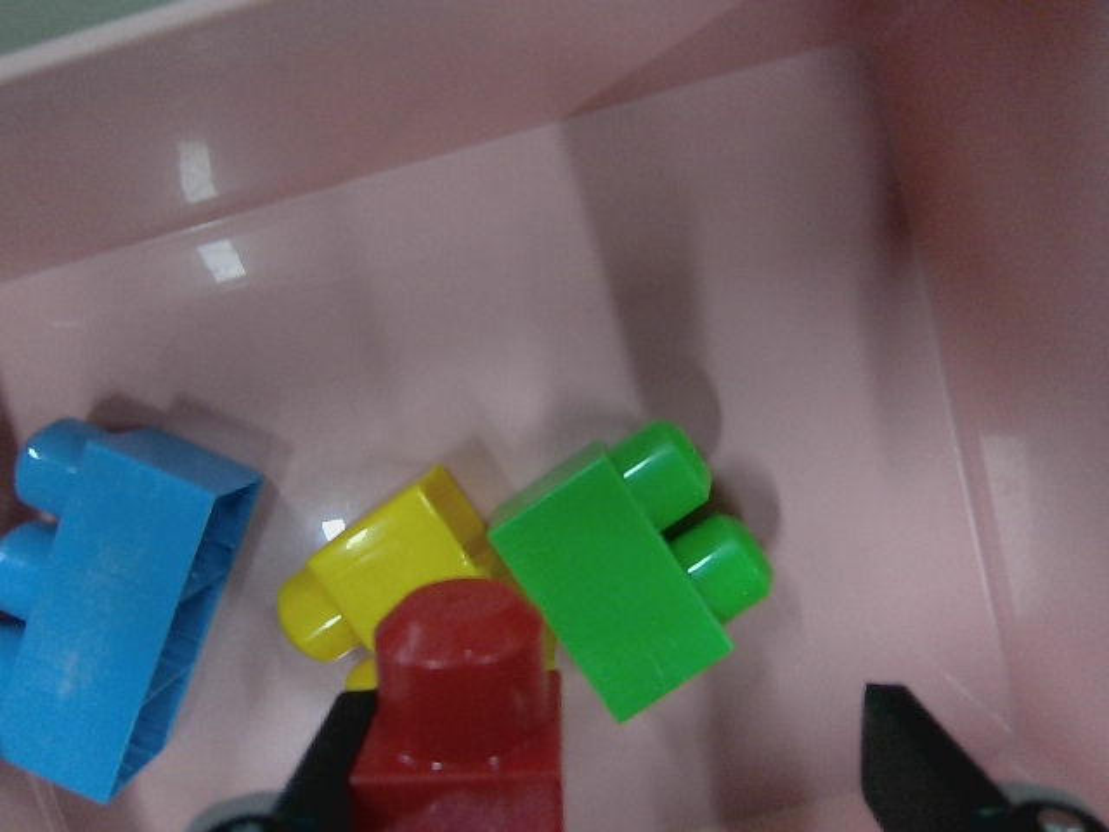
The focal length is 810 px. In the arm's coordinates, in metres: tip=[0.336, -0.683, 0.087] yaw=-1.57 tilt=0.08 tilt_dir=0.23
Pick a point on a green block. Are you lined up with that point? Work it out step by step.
Green block: pixel (636, 602)
Going straight down, the gripper lands at: (607, 627)
Gap right in the image ~ 0.008 m
Gap up in the image ~ 0.006 m
Image right, in the arm's axes = (cos(yaw), sin(yaw)) = (cos(-1.57), sin(-1.57)) = (0.001, -1.000)
Image up, in the arm's axes = (-sin(yaw), cos(yaw)) = (1.000, 0.001)
Move = gap right * image right + gap up * image up = 0.008 * (0.001, -1.000) + 0.006 * (1.000, 0.001) = (0.006, -0.008) m
Target = tip + move = (0.336, -0.683) + (0.006, -0.008) = (0.342, -0.691) m
Distance to move = sqrt(0.006**2 + (-0.008)**2) = 0.010 m
Lined up (within 0.02 m)? 0.010 < 0.02, so yes
